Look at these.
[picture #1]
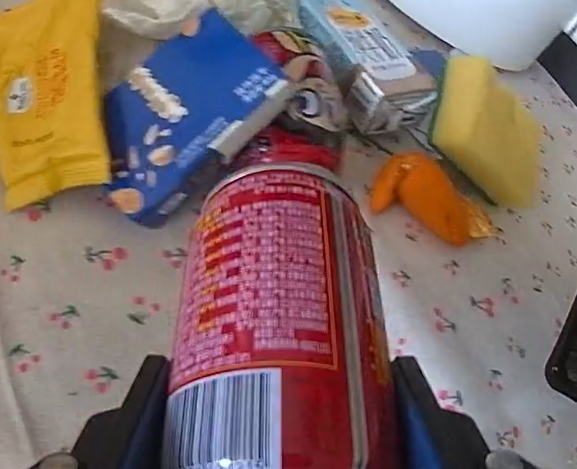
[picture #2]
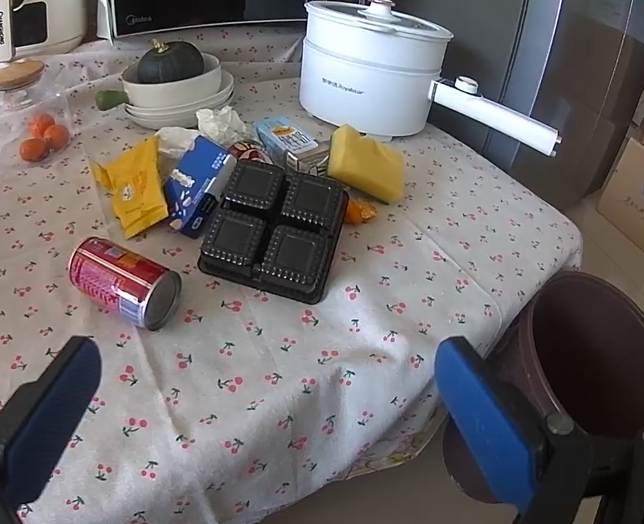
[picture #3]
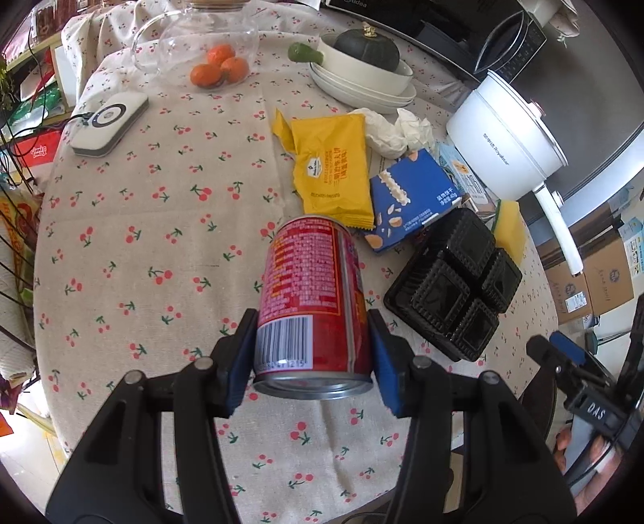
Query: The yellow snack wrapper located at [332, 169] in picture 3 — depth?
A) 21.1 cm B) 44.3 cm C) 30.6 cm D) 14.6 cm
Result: A)
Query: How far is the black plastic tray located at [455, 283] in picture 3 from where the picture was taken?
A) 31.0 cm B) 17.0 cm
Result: B)
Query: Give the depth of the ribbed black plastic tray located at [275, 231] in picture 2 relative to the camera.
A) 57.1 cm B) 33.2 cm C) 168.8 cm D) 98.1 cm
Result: B)
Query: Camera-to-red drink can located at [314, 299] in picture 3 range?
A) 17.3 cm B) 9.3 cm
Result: B)
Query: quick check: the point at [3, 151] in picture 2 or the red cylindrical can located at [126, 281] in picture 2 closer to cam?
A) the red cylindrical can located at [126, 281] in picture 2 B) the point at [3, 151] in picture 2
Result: A)
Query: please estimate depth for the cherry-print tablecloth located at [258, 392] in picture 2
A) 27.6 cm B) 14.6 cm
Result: A)
